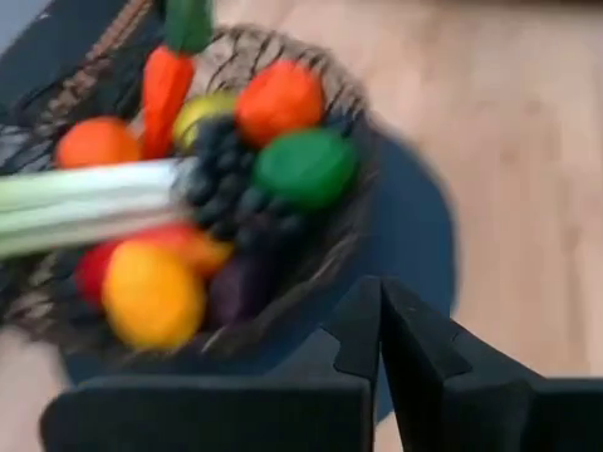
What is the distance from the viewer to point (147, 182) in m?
0.337

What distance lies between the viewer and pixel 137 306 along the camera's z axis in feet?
0.861

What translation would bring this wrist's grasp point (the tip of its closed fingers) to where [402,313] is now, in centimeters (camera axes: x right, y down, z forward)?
(0.0, -0.2, -2.6)

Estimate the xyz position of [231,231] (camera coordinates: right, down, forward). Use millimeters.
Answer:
(-52, 4, 319)

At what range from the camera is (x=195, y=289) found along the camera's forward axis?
28.1cm

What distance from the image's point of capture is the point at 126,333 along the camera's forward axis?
0.273 m

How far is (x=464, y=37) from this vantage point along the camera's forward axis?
20.63 inches

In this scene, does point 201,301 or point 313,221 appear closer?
point 201,301

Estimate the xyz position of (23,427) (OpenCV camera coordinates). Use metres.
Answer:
(-0.215, 0.157, 0.335)

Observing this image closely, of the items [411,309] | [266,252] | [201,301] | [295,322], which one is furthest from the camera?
[295,322]

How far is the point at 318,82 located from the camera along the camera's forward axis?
1.144ft

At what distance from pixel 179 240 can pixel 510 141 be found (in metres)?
0.352

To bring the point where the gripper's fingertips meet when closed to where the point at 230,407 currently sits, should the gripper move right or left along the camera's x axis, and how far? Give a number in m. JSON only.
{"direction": "left", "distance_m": 0.027}

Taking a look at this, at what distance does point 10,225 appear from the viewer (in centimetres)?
28.2

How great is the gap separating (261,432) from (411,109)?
1.559 feet

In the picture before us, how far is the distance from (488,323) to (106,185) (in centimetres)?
32.2

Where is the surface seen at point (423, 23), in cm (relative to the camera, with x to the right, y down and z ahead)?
(17.0, -28.1, 54.9)

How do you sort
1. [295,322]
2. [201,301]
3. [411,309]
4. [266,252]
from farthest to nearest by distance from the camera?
[295,322], [266,252], [201,301], [411,309]

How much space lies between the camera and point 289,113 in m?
0.335

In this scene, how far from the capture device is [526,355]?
0.307m

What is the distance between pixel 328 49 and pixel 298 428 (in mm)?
563

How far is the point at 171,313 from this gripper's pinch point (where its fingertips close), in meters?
0.192

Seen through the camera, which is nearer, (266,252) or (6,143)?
(266,252)

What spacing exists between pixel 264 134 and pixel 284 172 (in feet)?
0.167

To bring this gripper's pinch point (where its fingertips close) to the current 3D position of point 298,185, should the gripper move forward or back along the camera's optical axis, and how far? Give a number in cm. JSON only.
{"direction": "forward", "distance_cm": 20.2}

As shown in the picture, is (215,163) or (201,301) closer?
(201,301)

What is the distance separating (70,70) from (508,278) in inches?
16.95
